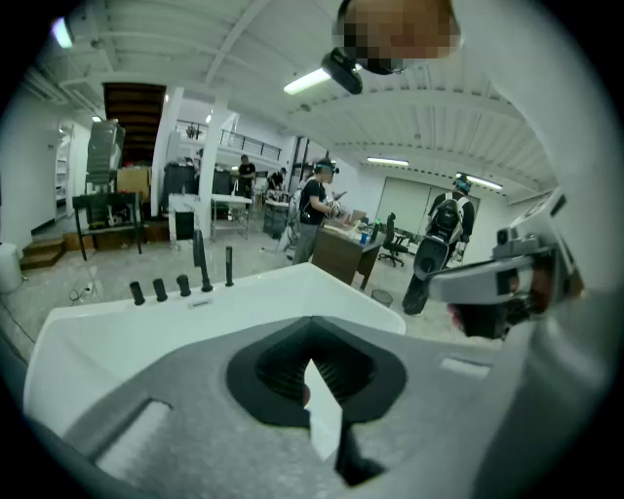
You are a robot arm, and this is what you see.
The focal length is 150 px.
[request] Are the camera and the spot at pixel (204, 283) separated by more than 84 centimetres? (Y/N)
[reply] N
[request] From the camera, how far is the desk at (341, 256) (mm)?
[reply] 1253 millimetres, roughly.
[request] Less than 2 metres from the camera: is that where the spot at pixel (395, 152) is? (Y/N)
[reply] N
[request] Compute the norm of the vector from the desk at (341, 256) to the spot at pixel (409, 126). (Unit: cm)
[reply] It's about 259.9 centimetres.
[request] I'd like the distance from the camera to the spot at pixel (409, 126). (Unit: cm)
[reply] 178.2 centimetres.
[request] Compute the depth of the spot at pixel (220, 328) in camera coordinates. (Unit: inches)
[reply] The depth is 23.4 inches.
